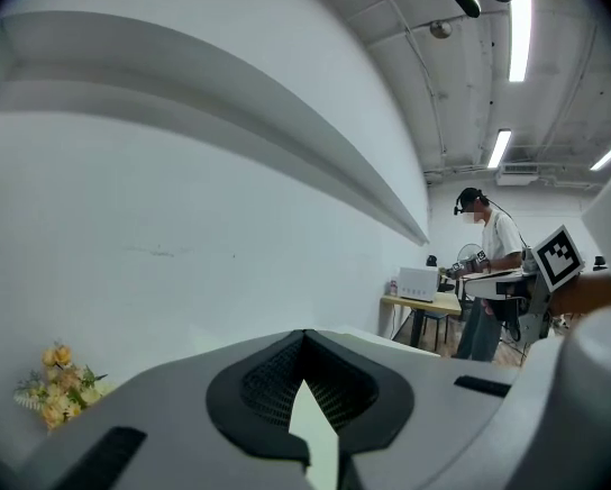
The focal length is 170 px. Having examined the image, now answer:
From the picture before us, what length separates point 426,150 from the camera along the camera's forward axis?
271.0cm

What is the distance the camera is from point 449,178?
11.782 ft

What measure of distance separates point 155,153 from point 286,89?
35.8cm

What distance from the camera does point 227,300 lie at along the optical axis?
0.418 meters

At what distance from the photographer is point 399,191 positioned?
1136mm

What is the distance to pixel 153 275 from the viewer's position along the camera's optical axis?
29.0 cm

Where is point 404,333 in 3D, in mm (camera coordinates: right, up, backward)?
(1400, -1238, -2043)

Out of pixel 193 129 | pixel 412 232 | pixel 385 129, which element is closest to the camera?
pixel 193 129

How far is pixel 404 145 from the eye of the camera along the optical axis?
5.230ft

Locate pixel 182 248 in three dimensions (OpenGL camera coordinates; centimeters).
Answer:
(-28.3, -0.9, -34.0)

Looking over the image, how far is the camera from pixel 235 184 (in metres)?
0.435

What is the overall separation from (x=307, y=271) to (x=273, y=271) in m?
0.162

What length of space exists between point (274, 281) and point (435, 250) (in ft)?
16.151

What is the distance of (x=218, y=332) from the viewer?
1.288ft

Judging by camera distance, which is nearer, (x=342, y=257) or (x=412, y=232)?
(x=342, y=257)

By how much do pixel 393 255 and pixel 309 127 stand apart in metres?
1.471

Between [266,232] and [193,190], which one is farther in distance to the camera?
[266,232]

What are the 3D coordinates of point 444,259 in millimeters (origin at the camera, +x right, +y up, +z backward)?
(3639, -366, -3755)

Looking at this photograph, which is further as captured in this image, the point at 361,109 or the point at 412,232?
the point at 412,232

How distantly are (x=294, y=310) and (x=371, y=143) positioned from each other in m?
0.850

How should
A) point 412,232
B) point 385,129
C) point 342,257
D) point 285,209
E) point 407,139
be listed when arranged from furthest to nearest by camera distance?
point 412,232
point 407,139
point 385,129
point 342,257
point 285,209

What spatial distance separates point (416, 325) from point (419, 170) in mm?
2670

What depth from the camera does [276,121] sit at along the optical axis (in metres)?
0.481
